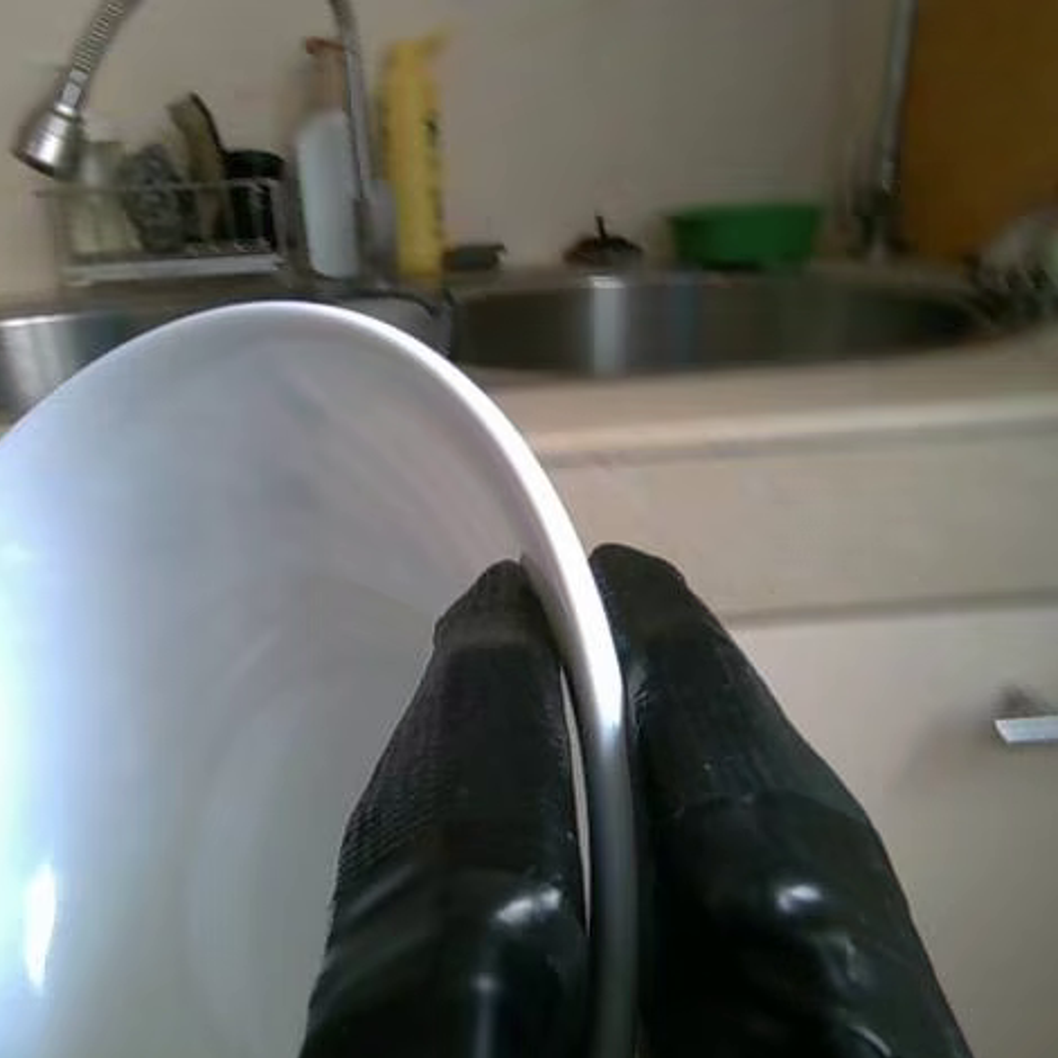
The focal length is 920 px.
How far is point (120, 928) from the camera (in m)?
0.149
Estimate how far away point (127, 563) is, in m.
0.150
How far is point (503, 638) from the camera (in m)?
0.072
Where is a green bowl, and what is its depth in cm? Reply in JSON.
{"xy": [748, 235], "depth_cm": 77.8}
